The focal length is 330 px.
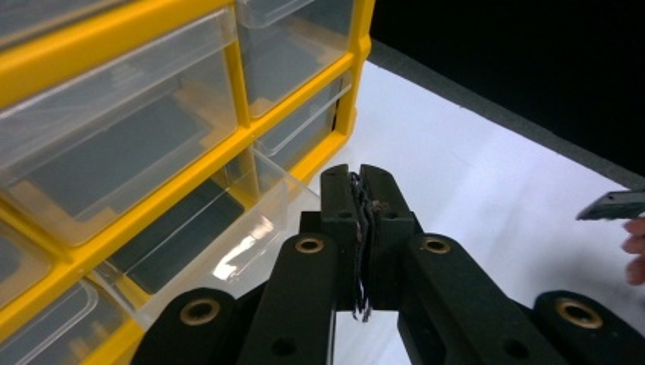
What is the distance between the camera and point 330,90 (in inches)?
10.88

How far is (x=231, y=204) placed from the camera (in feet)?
0.96

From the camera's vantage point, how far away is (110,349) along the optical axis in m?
0.22

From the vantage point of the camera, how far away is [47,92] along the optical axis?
110 millimetres

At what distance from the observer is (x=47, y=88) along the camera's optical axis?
0.11 metres

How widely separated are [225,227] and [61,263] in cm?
13.1

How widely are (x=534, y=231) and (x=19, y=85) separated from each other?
393 mm

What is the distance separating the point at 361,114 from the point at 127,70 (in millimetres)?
308

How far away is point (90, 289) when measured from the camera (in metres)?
0.17

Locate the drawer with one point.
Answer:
(221, 234)

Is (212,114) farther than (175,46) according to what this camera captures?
Yes

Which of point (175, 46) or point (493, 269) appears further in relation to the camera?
point (493, 269)

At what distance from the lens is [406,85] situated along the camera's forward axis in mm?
445

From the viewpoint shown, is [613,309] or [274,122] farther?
[613,309]

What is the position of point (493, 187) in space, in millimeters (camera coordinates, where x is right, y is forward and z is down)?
(188, 357, 6)

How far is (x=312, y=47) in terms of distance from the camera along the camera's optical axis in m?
0.23

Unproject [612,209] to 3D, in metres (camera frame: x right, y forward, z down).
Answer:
(0.190, 0.213, 0.018)
